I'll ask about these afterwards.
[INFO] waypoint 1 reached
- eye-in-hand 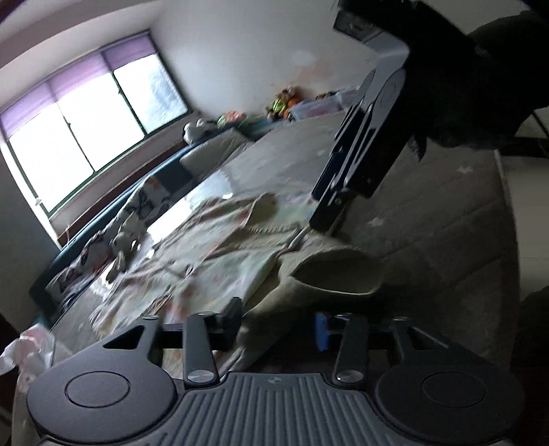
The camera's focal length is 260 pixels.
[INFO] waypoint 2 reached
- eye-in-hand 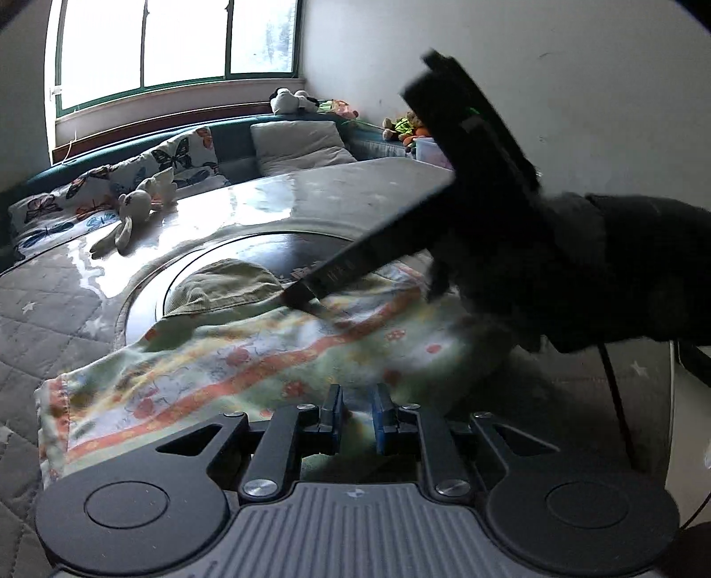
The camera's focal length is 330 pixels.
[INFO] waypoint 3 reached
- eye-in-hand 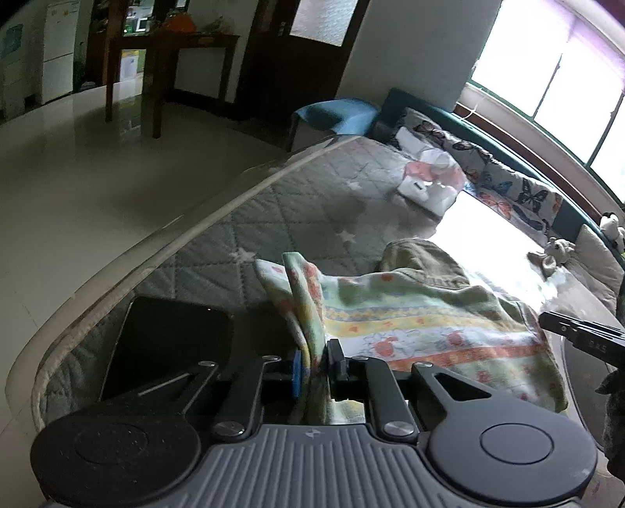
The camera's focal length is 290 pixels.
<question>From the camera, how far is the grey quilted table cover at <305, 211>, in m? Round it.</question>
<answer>0.3 m.</answer>
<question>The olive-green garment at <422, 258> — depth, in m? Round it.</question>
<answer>0.3 m.</answer>
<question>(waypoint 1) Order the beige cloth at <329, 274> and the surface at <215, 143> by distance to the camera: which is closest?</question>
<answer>The beige cloth at <329, 274>.</answer>
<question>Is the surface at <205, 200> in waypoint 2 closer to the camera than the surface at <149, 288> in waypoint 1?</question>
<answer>No.</answer>
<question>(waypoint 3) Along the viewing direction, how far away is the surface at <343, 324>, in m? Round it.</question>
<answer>0.2 m.</answer>
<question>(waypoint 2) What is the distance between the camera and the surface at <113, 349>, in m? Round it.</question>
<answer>0.2 m.</answer>
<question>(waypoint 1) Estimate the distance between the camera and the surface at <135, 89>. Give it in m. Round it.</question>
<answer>2.2 m.</answer>
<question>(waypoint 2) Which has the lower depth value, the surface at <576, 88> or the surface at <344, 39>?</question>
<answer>The surface at <576, 88>.</answer>
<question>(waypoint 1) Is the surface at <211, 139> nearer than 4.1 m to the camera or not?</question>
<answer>Yes.</answer>
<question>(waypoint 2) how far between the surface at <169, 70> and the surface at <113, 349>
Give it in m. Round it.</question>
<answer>2.7 m.</answer>
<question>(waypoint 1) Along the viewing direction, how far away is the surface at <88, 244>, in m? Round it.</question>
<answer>1.4 m.</answer>
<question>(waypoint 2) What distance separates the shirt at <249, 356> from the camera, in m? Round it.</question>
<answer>0.2 m.</answer>
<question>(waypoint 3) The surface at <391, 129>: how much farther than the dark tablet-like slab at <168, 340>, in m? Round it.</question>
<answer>1.4 m.</answer>
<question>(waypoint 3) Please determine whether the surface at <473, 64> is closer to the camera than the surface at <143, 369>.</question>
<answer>No.</answer>
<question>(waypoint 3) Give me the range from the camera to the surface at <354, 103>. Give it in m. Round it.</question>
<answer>1.4 m.</answer>
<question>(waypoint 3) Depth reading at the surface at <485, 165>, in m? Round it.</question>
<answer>1.4 m.</answer>
